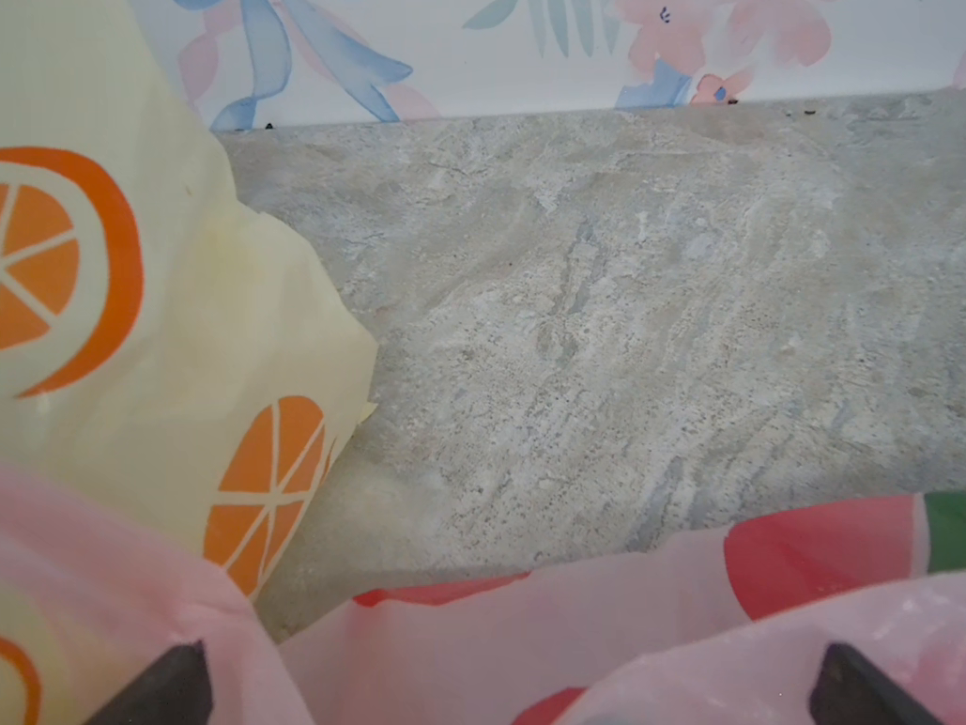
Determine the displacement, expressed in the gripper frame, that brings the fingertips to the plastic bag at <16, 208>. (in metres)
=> left 0.098, then up 0.049, then forward 0.057
